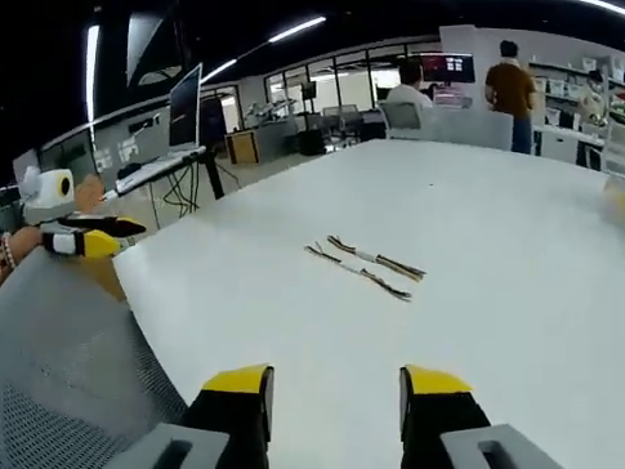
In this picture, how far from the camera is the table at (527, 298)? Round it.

22 cm

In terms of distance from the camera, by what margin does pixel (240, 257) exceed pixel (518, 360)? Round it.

25 cm

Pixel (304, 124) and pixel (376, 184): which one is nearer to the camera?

pixel (376, 184)

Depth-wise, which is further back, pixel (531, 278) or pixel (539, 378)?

pixel (531, 278)

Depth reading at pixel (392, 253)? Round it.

35 cm

